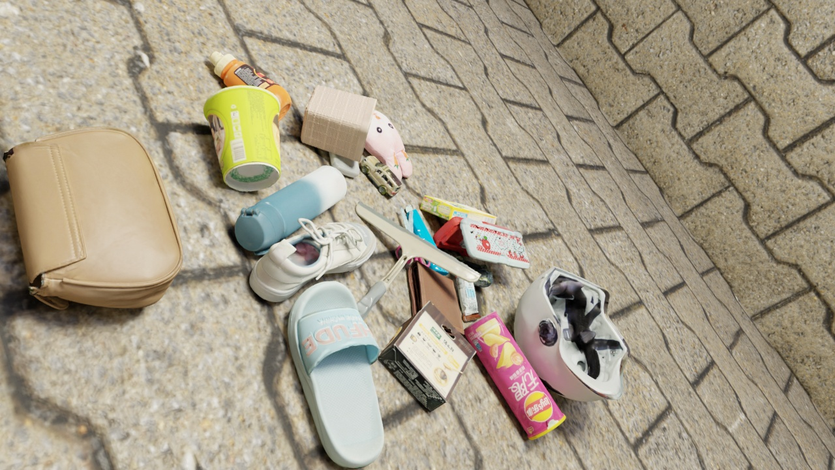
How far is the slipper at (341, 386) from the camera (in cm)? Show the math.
Opposite edges: (313, 285), (372, 462)
Physical size across the line of sight ≈ 23.6 cm
Size in pixels = sqrt((372 - 313)^2 + (462 - 285)^2) = 187 px
Focal length ≈ 600 px
Distance = focal length * physical size / size in pixels = 600 * 23.6 / 187 = 75.7 cm
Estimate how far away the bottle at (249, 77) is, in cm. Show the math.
Opposite edges: (209, 56), (289, 109)
Physical size across the line of sight ≈ 15.8 cm
Size in pixels = sqrt((289 - 209)^2 + (109 - 56)^2) = 96 px
Distance = focal length * physical size / size in pixels = 600 * 15.8 / 96 = 98.8 cm
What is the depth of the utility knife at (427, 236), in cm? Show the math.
Opposite edges: (409, 205), (437, 272)
Physical size across the line of sight ≈ 13.6 cm
Size in pixels = sqrt((437 - 409)^2 + (272 - 205)^2) = 73 px
Distance = focal length * physical size / size in pixels = 600 * 13.6 / 73 = 111.8 cm
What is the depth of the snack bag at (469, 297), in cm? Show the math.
Opposite edges: (462, 278), (472, 321)
Physical size across the line of sight ≈ 8.0 cm
Size in pixels = sqrt((472 - 462)^2 + (321 - 278)^2) = 44 px
Distance = focal length * physical size / size in pixels = 600 * 8.0 / 44 = 109.1 cm
